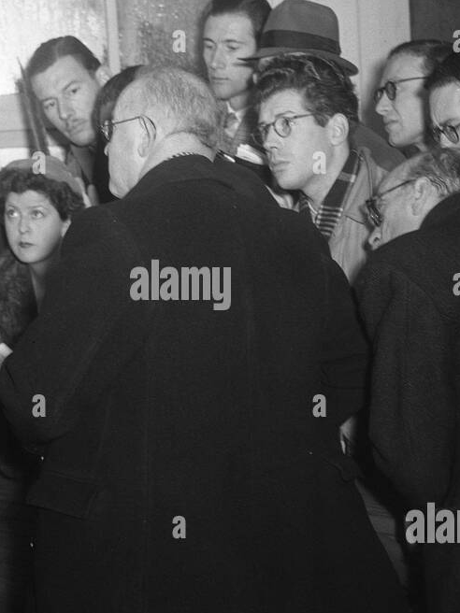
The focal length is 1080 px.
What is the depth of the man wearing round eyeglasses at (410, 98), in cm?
344.5
